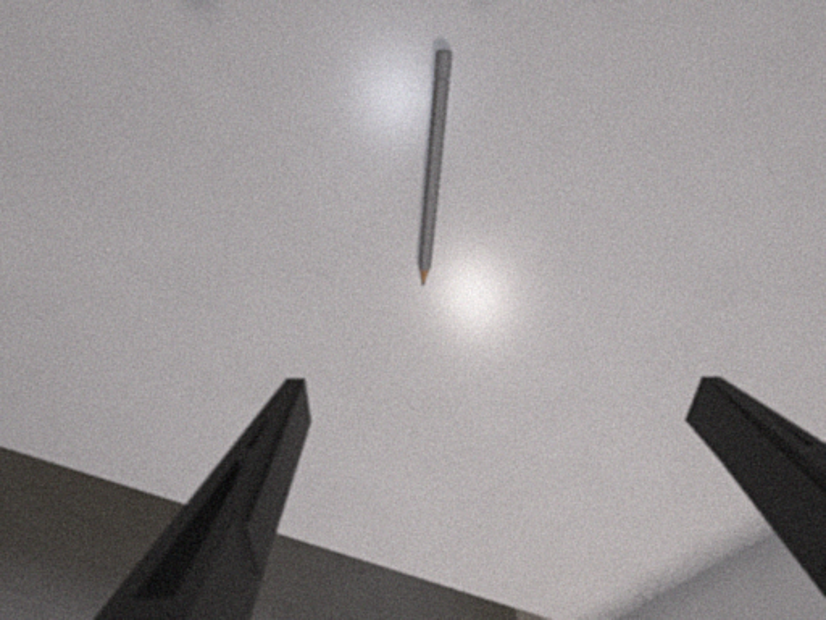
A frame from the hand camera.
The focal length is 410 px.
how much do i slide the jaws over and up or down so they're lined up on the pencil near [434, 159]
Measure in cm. 1.2 cm to the left and 4.7 cm up
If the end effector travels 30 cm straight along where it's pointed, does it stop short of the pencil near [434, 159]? no
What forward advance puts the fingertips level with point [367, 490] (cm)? 17.2 cm
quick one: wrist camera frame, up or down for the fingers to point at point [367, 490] down
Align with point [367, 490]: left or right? left
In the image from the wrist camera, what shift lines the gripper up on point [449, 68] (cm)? 0.6 cm to the left and 9.0 cm up
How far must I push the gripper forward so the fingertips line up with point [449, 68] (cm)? 14.6 cm
